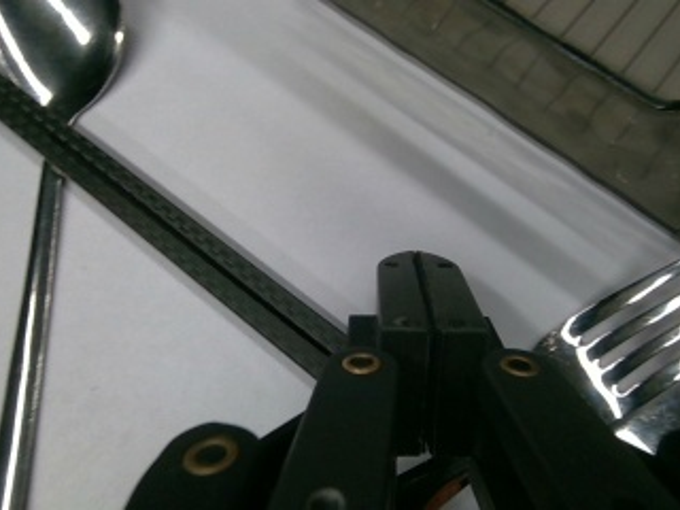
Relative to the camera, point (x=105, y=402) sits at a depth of 0.107 meters.
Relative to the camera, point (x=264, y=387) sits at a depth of 0.106 meters.
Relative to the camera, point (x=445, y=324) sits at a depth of 0.071 meters.
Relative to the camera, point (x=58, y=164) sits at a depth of 0.129 meters.
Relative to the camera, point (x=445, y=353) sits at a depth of 0.070 meters.
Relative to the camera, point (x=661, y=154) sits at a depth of 0.100 meters.
